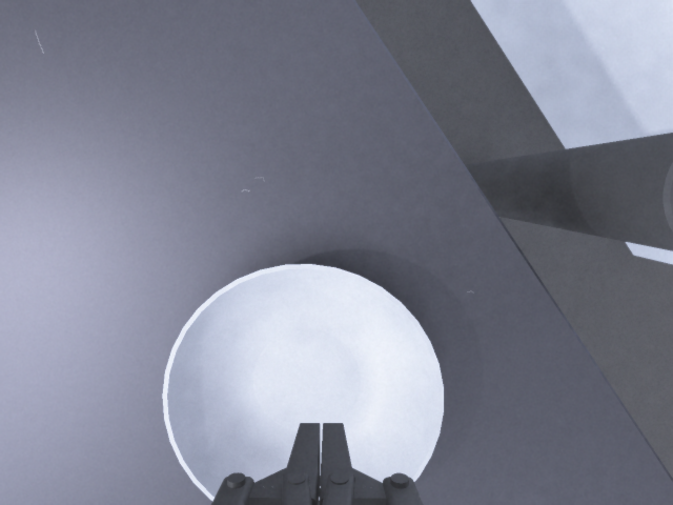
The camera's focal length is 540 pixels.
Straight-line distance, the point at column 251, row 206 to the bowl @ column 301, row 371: 12.2 cm.
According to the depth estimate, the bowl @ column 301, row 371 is 38.9 cm from the camera.
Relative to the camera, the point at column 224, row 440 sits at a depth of 38.1 cm.
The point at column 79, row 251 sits 38.2 cm from the camera.
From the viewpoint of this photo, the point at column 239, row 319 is 37.2 cm away.
